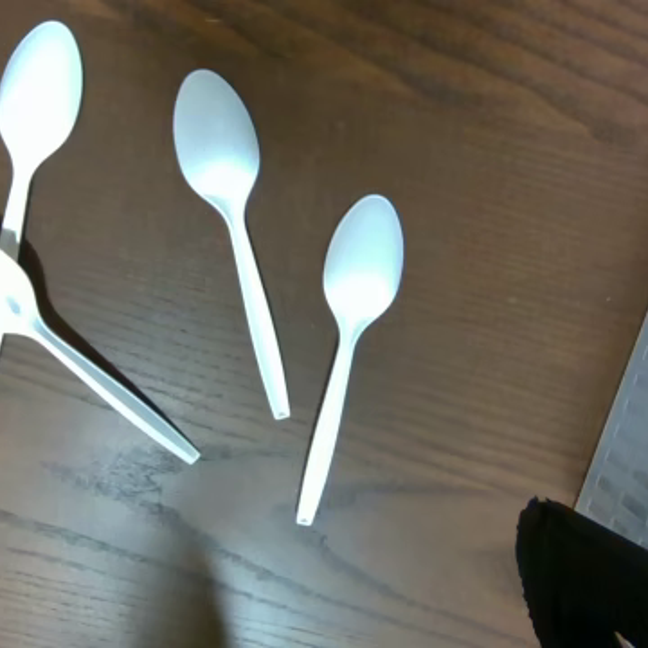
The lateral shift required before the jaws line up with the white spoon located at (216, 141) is 0.9 cm to the left.
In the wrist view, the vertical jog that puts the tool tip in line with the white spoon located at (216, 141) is 3.0 cm up.
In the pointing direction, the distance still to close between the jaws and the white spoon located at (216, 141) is 20.5 cm.
